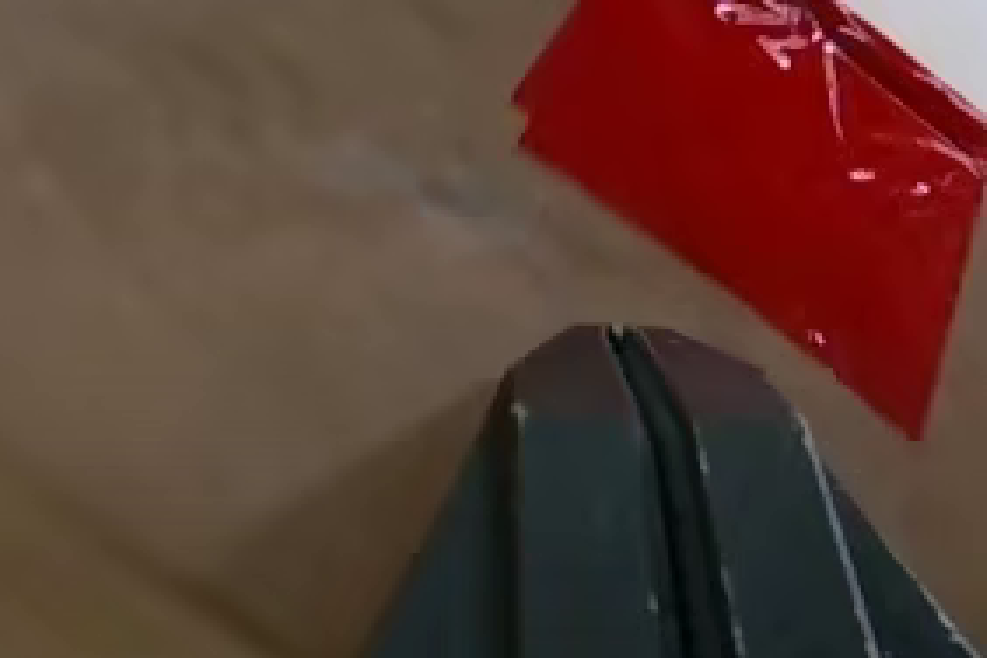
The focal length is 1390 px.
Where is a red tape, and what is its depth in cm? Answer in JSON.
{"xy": [708, 89], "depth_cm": 12.8}
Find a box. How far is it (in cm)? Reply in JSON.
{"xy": [40, 281], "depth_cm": 9.0}
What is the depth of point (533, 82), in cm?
11.9
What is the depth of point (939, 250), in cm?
12.9
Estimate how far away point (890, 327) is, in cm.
12.2
